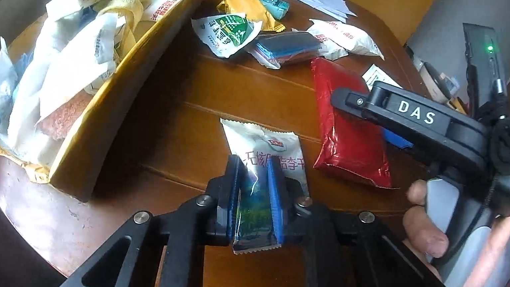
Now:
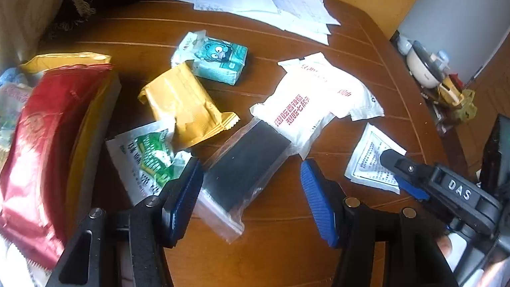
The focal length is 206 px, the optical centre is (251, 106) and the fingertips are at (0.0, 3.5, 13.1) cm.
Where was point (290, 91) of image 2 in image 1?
[317, 32]
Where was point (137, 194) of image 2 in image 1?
[211, 45]
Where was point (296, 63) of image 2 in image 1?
[321, 21]
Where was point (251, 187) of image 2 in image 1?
[290, 52]
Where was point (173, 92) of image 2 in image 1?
[245, 3]
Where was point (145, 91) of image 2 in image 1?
[225, 1]
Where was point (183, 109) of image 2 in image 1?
[251, 12]
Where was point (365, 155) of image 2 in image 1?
[371, 80]
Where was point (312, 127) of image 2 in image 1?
[332, 49]
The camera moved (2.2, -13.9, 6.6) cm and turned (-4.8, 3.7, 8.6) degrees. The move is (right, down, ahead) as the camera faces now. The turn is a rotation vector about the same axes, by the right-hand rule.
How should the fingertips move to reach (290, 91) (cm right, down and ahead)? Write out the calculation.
In image 1: (317, 32)
Lens distortion: too large to triangulate
Depth by eye ≈ 22.5 cm
Right of the camera = (x - centre x) * depth / focal length = (290 - 251) * 22.5 / 206 = 4.3 cm
Down from the camera = (y - centre y) * depth / focal length = (91 - 106) * 22.5 / 206 = -1.6 cm
Offset = (right, down, depth) - fingertips = (4.3, -1.6, 22.5) - (0.0, 3.5, 13.1) = (4.3, -5.1, 9.4) cm
Would the fingertips close on that exact spot? no
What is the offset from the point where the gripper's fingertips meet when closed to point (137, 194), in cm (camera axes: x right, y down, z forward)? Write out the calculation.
In image 1: (211, 45)
Lens distortion: too large to triangulate
Depth by eye ≈ 12.8 cm
Right of the camera ≈ -8.7 cm
Down from the camera ≈ 6.7 cm
Offset = (right, down, depth) - fingertips = (-8.7, 6.7, 12.8) - (0.0, 3.5, 13.1) = (-8.7, 3.2, -0.3) cm
Would the fingertips close on that exact spot? no
